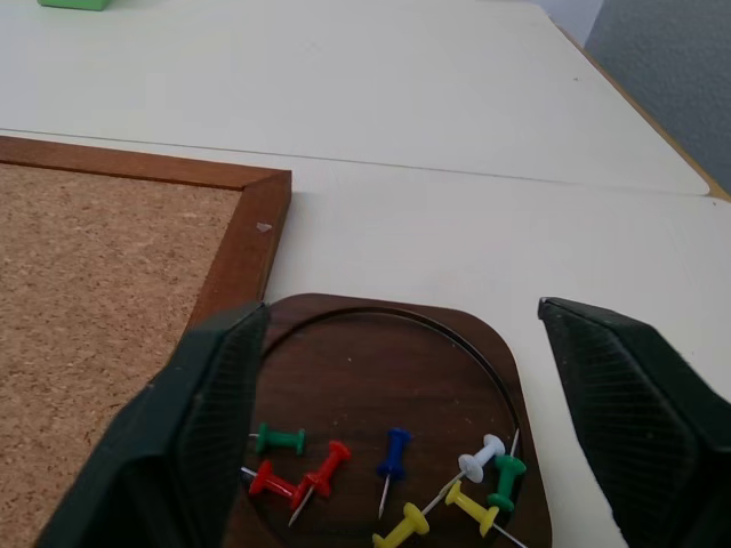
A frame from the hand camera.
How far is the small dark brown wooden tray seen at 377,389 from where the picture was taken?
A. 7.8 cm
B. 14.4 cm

B. 14.4 cm

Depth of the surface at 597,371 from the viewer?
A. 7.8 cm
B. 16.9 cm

A. 7.8 cm

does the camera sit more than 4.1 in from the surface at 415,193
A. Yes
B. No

A. Yes

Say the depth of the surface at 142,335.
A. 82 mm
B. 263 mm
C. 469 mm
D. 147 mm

D. 147 mm

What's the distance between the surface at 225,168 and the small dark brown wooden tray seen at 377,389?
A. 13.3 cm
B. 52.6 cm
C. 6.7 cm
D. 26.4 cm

A. 13.3 cm

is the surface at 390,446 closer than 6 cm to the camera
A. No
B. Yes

A. No

